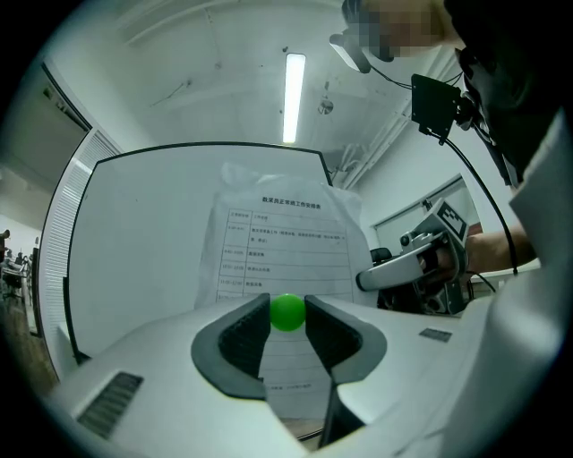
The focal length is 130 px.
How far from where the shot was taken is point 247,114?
1.98 m

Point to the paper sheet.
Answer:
(286, 242)

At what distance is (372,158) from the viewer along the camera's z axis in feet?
7.15

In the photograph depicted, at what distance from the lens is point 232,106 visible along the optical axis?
1.78 m

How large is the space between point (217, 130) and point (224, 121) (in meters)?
0.24

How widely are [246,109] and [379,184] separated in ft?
9.91

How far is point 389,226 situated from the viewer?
2.40m

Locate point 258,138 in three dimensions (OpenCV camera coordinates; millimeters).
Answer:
(-573, -1831, 2454)

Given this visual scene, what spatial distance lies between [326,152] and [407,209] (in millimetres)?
1996

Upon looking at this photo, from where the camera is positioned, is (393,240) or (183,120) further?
(393,240)

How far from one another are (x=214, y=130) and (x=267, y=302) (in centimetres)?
314.0

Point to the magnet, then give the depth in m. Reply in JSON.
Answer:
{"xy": [286, 312], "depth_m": 0.100}

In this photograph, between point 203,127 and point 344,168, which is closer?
point 203,127

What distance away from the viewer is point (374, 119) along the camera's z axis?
1.86m

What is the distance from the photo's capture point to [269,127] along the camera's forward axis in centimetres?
225.4

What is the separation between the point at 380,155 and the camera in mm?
2014

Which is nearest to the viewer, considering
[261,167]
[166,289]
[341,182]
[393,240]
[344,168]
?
[166,289]

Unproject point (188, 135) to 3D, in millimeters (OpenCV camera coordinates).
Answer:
(-1944, -1829, 2031)

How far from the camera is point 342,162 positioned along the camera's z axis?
277.0 cm
